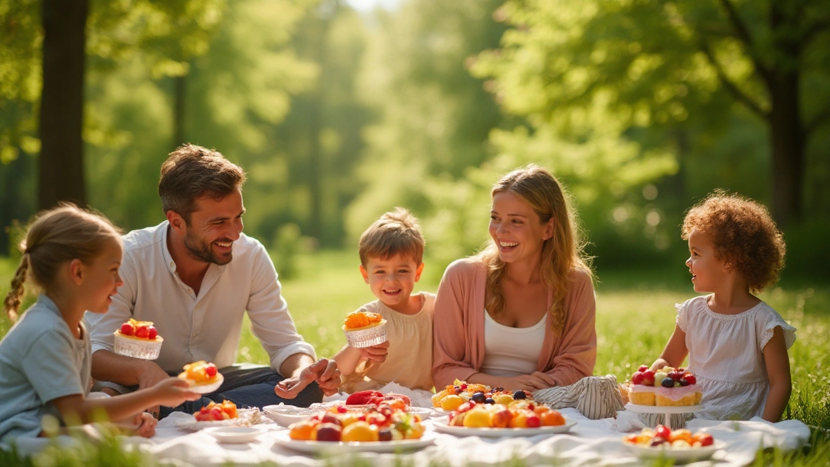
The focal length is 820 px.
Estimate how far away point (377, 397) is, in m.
4.648
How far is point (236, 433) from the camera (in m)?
3.912
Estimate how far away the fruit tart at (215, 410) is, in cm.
433.6
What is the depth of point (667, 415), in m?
4.004
